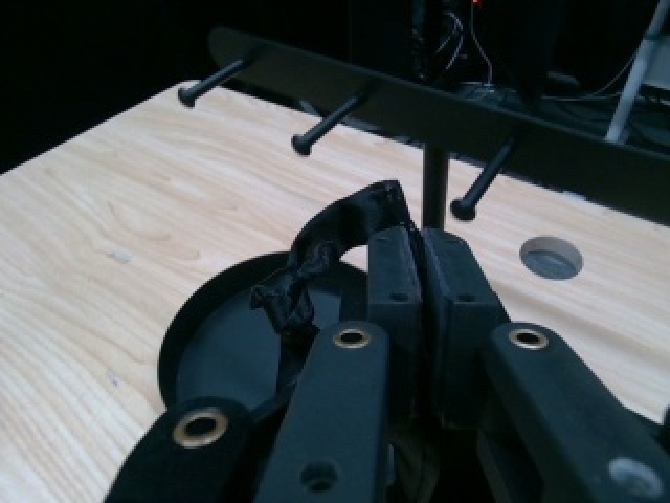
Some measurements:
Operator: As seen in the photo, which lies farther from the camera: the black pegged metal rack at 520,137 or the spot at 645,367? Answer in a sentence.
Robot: Depth comparison of the black pegged metal rack at 520,137 and the spot at 645,367: the farther is the spot at 645,367.
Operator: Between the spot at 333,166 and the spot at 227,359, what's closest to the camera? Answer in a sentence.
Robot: Comparing the spot at 333,166 and the spot at 227,359, the smaller distance from the camera belongs to the spot at 227,359.
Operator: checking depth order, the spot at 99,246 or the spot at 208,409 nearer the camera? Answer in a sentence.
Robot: Of the spot at 99,246 and the spot at 208,409, the lower depth value goes to the spot at 208,409.
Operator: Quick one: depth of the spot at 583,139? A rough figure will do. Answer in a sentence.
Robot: The distance between the lens and the spot at 583,139 is 14 centimetres.
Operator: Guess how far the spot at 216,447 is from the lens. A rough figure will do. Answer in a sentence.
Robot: The picture puts the spot at 216,447 at a depth of 6 centimetres.
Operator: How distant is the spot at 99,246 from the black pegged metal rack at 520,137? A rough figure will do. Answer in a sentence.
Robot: The Euclidean distance from the black pegged metal rack at 520,137 to the spot at 99,246 measures 39 centimetres.
